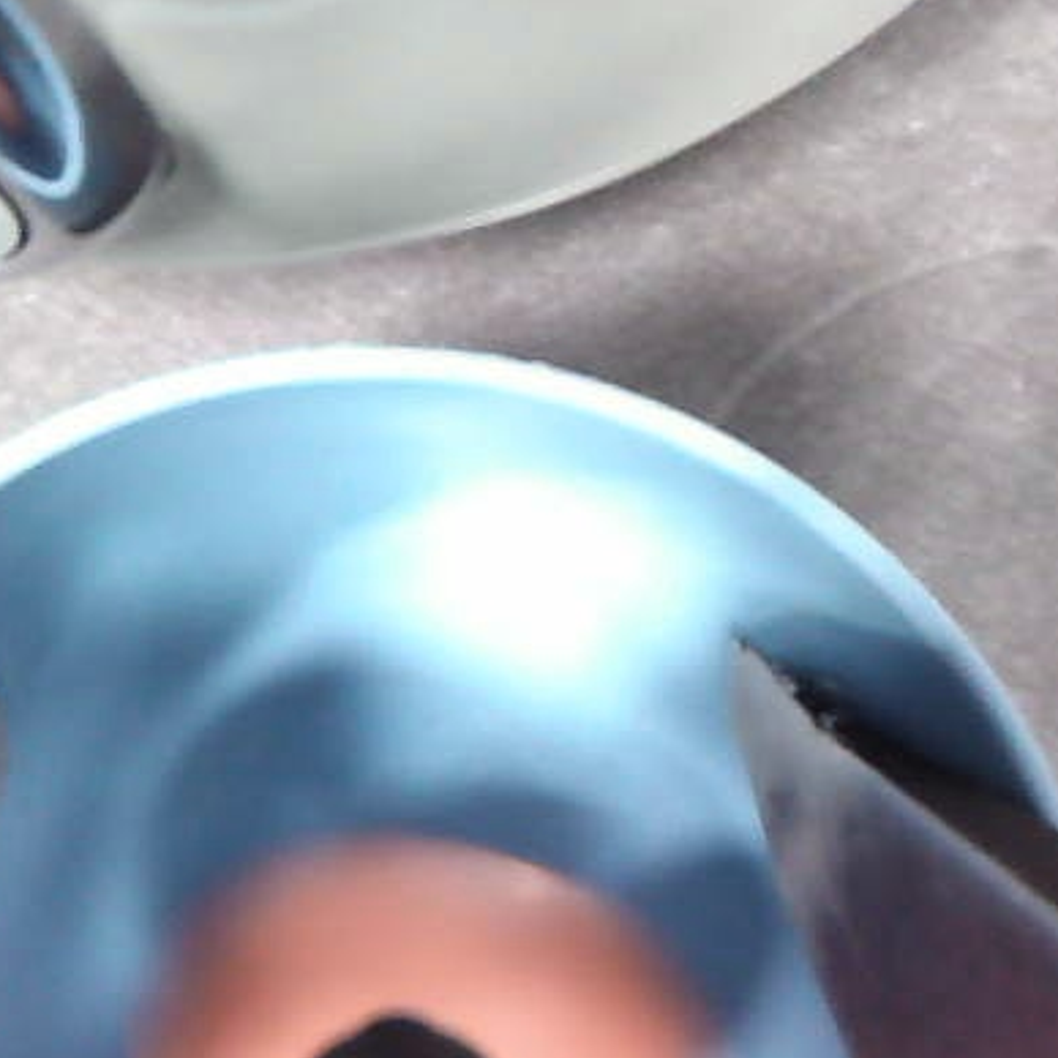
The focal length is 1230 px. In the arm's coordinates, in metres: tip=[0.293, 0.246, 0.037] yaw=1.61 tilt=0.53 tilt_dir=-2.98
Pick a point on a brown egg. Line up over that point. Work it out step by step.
Brown egg: at (413, 991)
Going straight down, the gripper lands at: (383, 699)
Gap right in the image ≈ 0.005 m
Gap up in the image ≈ -0.026 m
Image right, in the arm's axes = (cos(yaw), sin(yaw)) = (cos(1.61), sin(1.61)) = (-0.039, 0.999)
Image up, in the arm's axes = (-sin(yaw), cos(yaw)) = (-0.999, -0.039)
Move = gap right · image right + gap up · image up = 0.005 · (-0.039, 0.999) + (-0.026) · (-0.999, -0.039) = (0.026, 0.006) m
New position = tip + move = (0.293, 0.246) + (0.026, 0.006) = (0.319, 0.252) m
Distance to move = √(0.026² + 0.006²) = 0.027 m
Already lined up (within 0.02 m)? 0.027 ≥ 0.02, so no
